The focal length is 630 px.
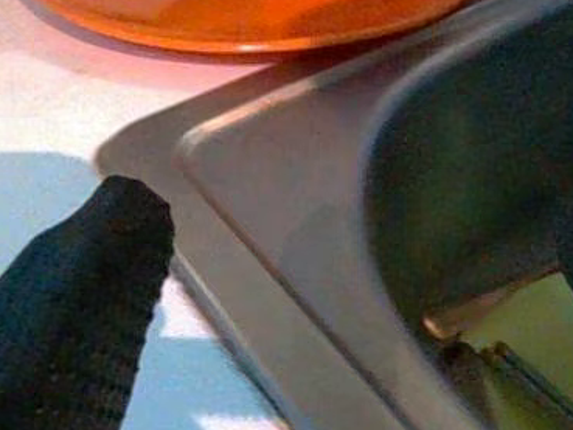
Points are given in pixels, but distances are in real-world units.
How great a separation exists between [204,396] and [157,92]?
13.4 cm

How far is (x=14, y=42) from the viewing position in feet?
0.944

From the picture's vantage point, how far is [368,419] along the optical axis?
0.140 metres

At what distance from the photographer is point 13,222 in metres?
0.203

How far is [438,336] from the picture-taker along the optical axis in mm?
339

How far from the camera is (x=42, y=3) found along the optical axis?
28.3 cm

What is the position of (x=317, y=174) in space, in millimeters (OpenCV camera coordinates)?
(10, -13, 202)

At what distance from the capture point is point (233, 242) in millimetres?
181

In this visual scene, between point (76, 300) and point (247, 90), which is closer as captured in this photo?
point (76, 300)

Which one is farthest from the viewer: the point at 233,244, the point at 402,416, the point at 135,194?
the point at 233,244

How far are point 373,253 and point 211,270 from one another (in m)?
0.047

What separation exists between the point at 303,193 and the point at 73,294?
0.418 feet

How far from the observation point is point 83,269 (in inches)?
2.99

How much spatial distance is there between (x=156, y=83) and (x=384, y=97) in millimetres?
92

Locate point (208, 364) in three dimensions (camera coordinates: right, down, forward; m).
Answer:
(-0.019, 0.036, 0.157)

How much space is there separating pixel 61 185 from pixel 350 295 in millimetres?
108

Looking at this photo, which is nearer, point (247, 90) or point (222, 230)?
point (222, 230)

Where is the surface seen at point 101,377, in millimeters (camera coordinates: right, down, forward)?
(-22, 19, 76)

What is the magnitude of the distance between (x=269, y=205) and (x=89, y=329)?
121 mm

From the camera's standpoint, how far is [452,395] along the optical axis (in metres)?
0.147

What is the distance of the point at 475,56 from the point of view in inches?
10.13

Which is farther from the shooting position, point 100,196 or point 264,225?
point 264,225

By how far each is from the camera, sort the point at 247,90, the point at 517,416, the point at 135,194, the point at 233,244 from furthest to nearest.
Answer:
the point at 517,416, the point at 247,90, the point at 233,244, the point at 135,194
